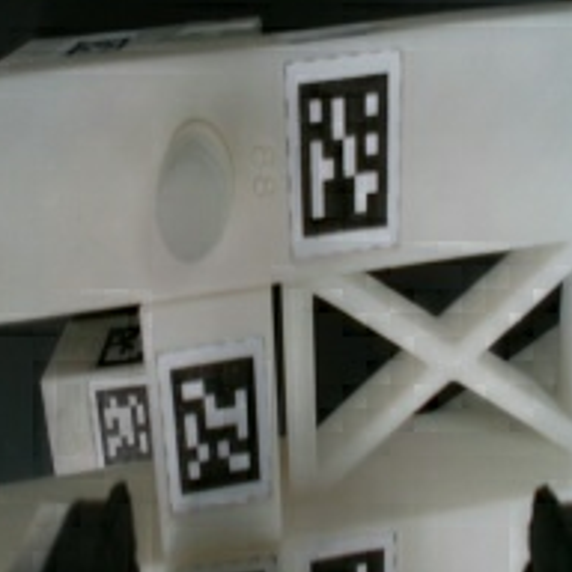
Let me know the depth of the spot at pixel <326, 305>.
22.0 centimetres
What's the z-distance of the cross-braced panel at pixel <439, 344> from the camera?
12.8 centimetres
I'd like the distance from the camera to the spot at pixel <43, 159>.
9.9 centimetres
Who's farther from the camera here, the spot at pixel <16, 7> or the spot at pixel <135, 150>?
the spot at pixel <16, 7>
In this picture, how far from the camera is the spot at pixel <501, 75>?
10.8 centimetres
Could you estimate how far the spot at pixel <469, 344> is from the camera?
12.8 centimetres
